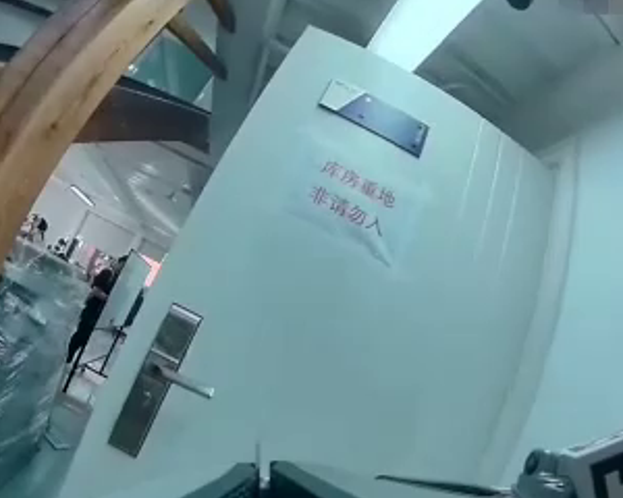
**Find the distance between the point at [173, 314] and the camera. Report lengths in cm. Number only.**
56.8

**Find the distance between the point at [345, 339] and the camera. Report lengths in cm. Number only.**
64.1

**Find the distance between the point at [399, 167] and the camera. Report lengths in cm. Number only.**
78.3

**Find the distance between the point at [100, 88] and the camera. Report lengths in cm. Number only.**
56.0

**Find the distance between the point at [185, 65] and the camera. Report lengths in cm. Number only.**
280.7

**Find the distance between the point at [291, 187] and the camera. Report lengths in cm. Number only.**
70.1

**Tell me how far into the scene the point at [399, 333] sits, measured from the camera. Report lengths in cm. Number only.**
67.3

